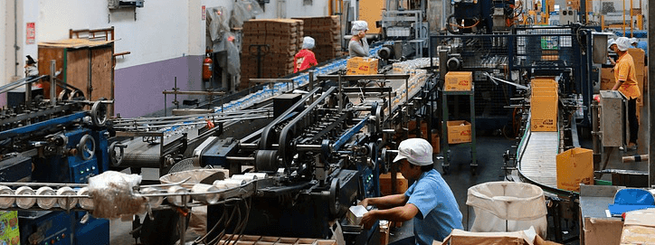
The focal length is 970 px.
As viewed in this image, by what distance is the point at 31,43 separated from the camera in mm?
12089

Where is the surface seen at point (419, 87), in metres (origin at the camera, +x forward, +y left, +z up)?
(12.03, -1.11, 0.43)

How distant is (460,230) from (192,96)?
12.3 m

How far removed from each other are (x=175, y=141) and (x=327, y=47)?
1449 centimetres

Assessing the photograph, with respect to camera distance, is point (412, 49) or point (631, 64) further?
point (412, 49)

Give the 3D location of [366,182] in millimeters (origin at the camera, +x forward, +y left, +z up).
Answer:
(6575, -261, -402)

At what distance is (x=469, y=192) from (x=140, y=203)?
3690 mm

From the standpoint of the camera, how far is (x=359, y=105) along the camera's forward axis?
828cm

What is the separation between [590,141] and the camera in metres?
12.7

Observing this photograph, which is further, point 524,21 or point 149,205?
point 524,21

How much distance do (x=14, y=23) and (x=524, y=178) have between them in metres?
6.82

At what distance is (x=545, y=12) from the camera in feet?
72.1

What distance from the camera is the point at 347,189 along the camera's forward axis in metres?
5.49

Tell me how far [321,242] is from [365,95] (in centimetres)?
444

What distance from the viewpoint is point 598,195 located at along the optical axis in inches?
261

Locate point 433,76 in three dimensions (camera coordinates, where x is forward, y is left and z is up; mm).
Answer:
(13379, -1428, 622)

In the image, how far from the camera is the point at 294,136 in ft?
18.7

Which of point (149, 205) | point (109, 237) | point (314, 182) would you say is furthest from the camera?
point (109, 237)

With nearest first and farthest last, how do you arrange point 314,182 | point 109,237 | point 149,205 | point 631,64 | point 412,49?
point 149,205 < point 314,182 < point 109,237 < point 631,64 < point 412,49

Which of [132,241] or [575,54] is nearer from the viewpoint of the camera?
[132,241]

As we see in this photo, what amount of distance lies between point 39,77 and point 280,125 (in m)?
2.42

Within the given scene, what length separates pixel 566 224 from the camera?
351 inches

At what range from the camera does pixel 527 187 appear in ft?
23.4
